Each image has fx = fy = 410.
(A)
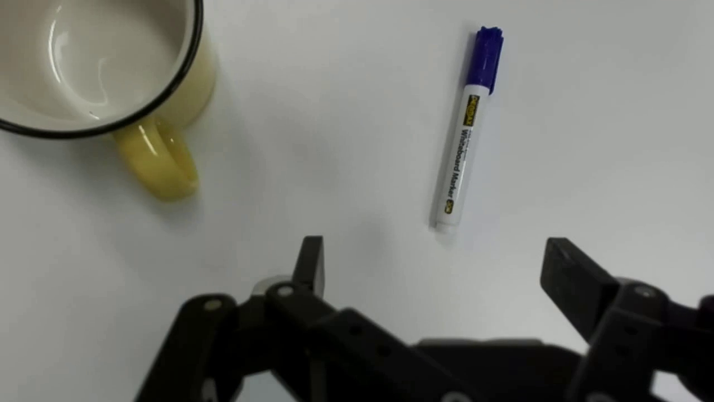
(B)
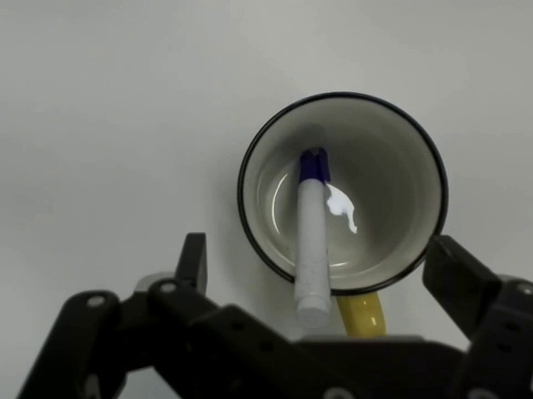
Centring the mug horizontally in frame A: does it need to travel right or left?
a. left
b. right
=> b.
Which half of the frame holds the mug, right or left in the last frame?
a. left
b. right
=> b.
